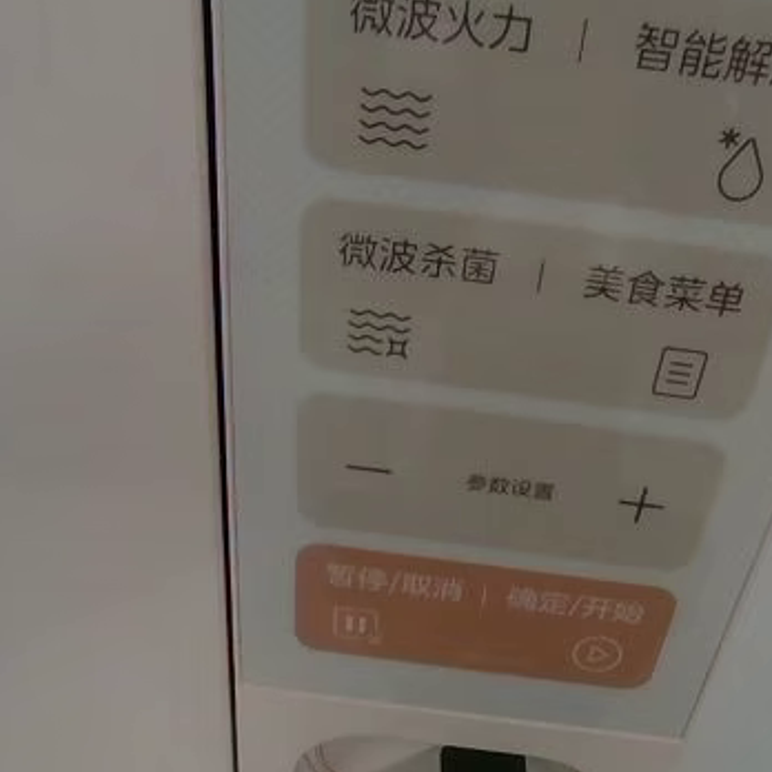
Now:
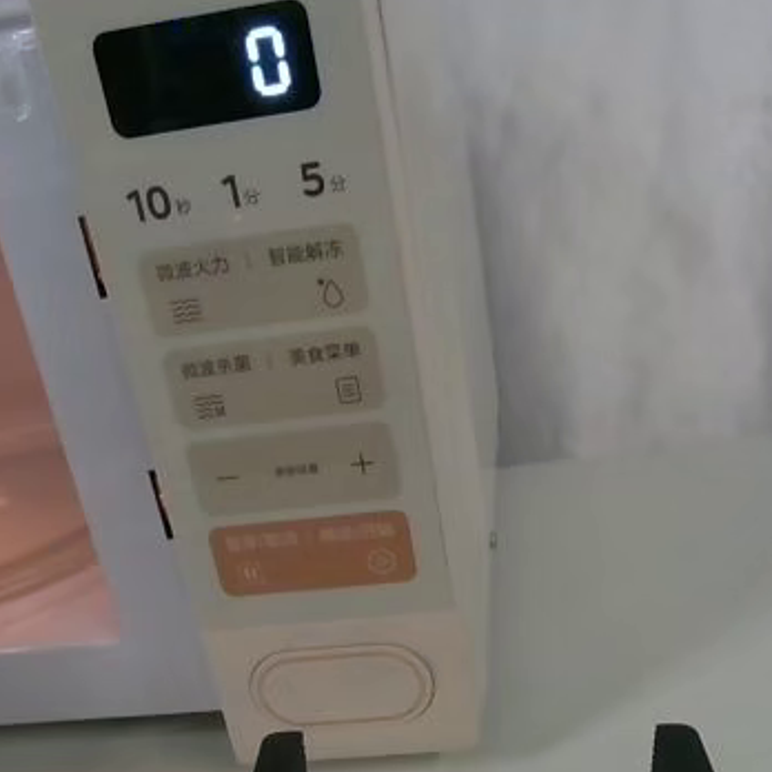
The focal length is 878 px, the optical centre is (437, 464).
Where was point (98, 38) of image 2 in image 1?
out of view
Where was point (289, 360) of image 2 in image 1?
[583, 286]
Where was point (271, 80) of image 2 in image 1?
out of view
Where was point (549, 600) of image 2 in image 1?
hidden
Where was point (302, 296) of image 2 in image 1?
[674, 157]
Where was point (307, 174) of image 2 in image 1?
out of view
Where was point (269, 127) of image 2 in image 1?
out of view
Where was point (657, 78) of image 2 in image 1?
out of view
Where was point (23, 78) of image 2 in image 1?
out of view
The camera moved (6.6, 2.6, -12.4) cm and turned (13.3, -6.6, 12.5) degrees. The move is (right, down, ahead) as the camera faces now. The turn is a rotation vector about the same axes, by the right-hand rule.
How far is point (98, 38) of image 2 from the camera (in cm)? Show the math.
Match in image 1: out of view, so can't triangulate
Depth by eye ≈ 20.4 cm
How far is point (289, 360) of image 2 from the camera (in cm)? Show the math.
Match in image 1: (583, 286)
Lens distortion: small
With the camera's turn undone = (583, 286) rotated by (-13.3, 6.6, -12.5) degrees = (664, 451)
Shift in x = 664 − 289 = 375 px
Pixels from centre = 664 − 437 = 227 px
Depth = (focal length × move right − pixels from centre × move ahead) ÷ shift = (878 × 6.6 − 227 × (-12.4)) ÷ 375 = (5794.8 − (-2814.8)) ÷ 375 = 8609.6 ÷ 375 = 23.0 cm
